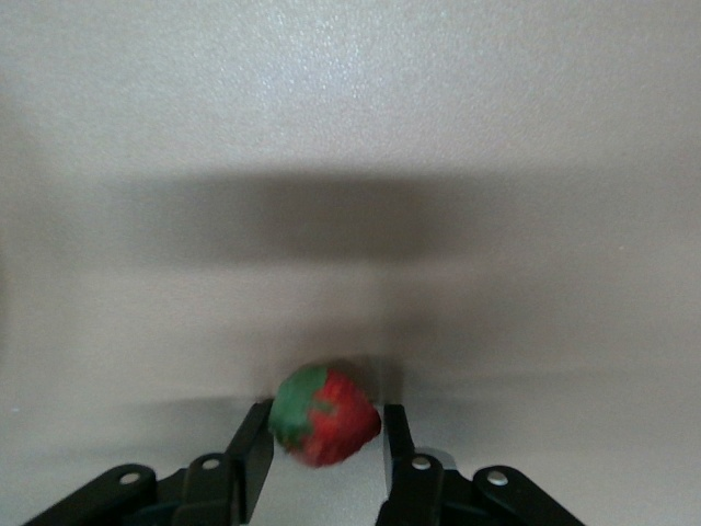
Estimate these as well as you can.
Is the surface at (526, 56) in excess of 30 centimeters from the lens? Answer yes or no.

No

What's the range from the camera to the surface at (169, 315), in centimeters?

14.1 centimeters

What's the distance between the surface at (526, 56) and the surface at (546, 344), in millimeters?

93 millimeters

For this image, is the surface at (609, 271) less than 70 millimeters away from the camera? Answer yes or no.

No

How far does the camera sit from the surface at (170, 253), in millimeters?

135 millimeters

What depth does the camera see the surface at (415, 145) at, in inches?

5.0 inches

